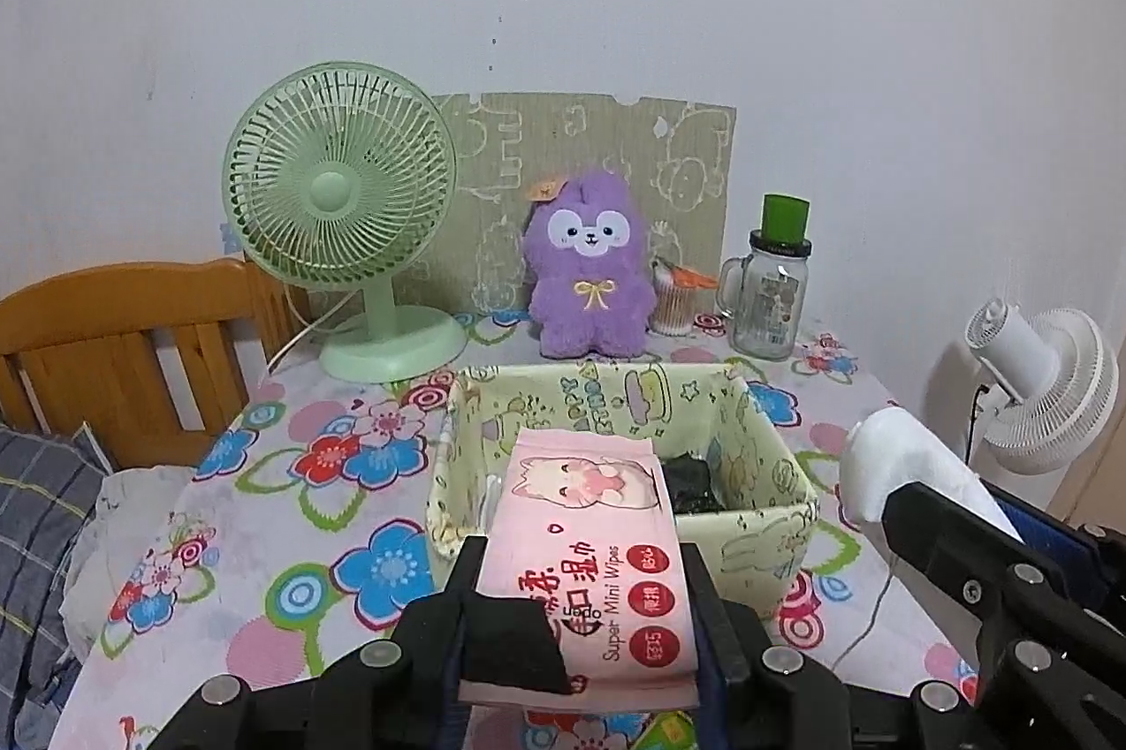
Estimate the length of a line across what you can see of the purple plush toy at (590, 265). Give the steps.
Actual size ≈ 12.7 cm
Edges: (534, 271), (645, 260)
Apparent size = √((645 - 534)² + (271 - 260)²) = 112 px
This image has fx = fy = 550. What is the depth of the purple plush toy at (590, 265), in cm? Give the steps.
Depth = focal length · actual size / apparent size = 550 · 12.7 / 112 = 62.4 cm
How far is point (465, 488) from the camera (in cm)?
31.5
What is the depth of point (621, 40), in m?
0.540
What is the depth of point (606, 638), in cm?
8.9
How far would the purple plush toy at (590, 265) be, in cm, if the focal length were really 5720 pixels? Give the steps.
Depth = focal length · actual size / apparent size = 5720 · 12.7 / 112 = 648.6 cm
